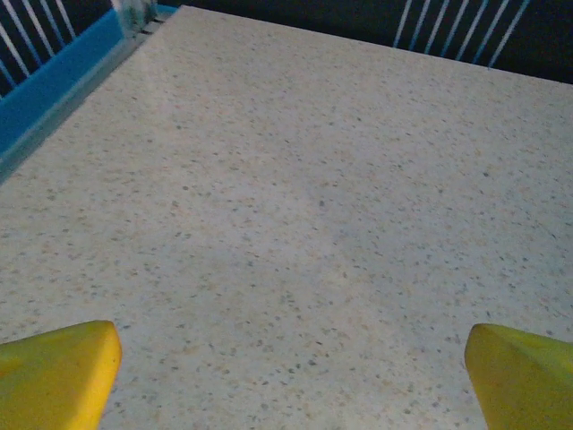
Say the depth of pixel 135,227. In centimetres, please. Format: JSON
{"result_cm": 22.9}
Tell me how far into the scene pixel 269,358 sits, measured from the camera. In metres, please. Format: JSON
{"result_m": 0.187}
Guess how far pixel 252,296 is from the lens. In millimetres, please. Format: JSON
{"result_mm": 207}
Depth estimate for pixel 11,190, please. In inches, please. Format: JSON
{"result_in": 9.4}
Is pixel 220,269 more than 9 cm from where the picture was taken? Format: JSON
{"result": true}
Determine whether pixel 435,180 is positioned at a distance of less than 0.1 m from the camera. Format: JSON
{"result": false}
